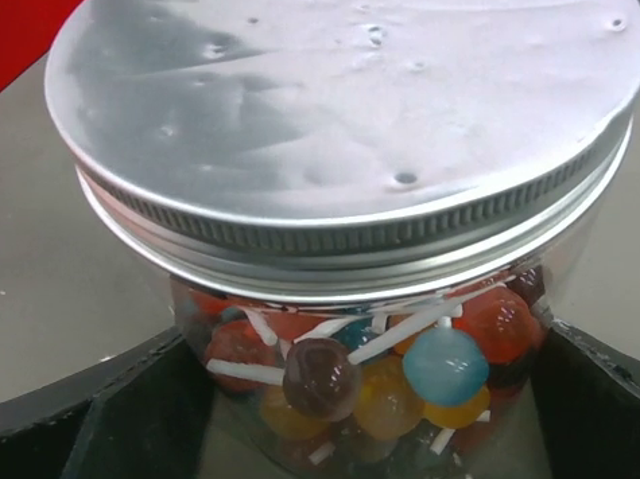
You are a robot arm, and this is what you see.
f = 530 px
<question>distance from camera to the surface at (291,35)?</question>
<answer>Somewhere near 0.077 m.</answer>
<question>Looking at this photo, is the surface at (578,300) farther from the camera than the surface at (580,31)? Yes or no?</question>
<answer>Yes</answer>
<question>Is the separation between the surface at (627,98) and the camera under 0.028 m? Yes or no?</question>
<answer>No</answer>
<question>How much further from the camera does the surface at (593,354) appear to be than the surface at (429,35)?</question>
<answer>About 0.028 m further away.</answer>
